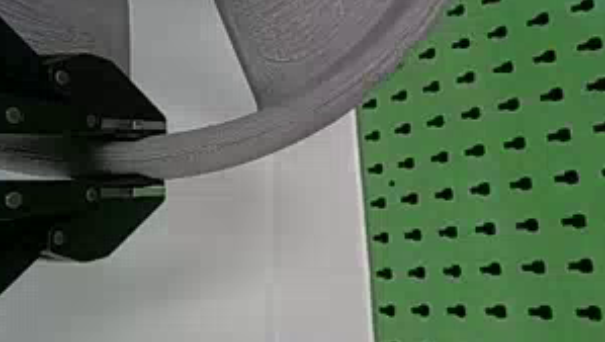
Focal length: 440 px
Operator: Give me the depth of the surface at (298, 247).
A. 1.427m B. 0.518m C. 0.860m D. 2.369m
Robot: B
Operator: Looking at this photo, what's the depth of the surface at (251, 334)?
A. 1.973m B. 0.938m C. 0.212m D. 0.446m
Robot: D
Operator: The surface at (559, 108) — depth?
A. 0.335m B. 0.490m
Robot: B
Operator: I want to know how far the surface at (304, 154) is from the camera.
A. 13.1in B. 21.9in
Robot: B
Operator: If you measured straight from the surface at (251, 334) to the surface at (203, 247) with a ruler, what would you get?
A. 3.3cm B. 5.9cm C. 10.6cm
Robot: C
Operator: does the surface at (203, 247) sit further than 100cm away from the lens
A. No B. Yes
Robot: A
